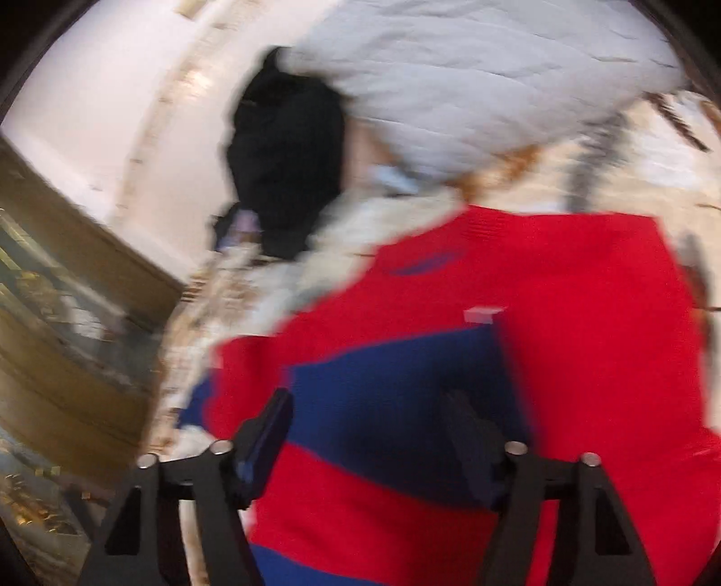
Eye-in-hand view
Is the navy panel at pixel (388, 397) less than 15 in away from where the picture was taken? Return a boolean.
True
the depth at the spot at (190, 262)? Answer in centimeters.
Around 112.4 cm.
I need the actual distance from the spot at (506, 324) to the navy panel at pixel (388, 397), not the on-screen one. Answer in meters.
Around 0.098 m.
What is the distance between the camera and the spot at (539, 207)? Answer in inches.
Around 8.1 in.
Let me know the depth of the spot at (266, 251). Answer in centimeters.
Around 48.2 cm.
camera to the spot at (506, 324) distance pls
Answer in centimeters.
Around 16.5 cm.
